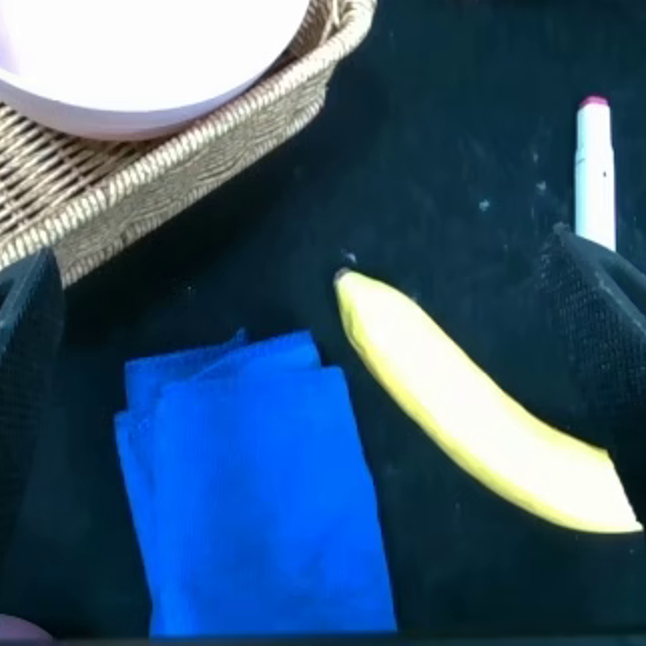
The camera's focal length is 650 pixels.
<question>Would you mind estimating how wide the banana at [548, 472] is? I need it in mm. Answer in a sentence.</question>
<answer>The width across the banana at [548, 472] works out to 34 mm.</answer>
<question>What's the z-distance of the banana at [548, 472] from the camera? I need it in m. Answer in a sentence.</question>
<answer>Relative to the camera, the banana at [548, 472] sits at a depth of 0.263 m.</answer>
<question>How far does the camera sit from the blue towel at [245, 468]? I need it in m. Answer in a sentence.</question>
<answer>The z-distance from the camera to the blue towel at [245, 468] is 0.232 m.</answer>
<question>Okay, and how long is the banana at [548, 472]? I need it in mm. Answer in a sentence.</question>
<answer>Based on the photo, the length of the banana at [548, 472] is estimated at 150 mm.</answer>
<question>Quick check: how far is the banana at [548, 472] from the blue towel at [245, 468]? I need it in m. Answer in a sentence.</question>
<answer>The real-world distance between the banana at [548, 472] and the blue towel at [245, 468] is approximately 0.128 m.</answer>
